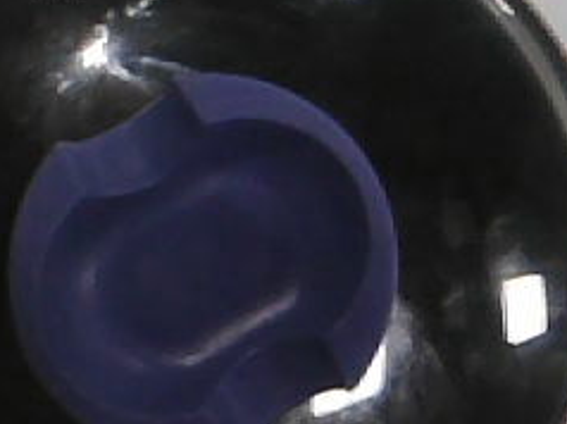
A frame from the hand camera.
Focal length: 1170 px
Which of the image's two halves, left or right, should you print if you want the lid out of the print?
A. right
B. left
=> B
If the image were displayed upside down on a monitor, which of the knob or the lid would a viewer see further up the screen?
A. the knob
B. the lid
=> A
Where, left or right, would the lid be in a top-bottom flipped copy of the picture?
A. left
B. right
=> B
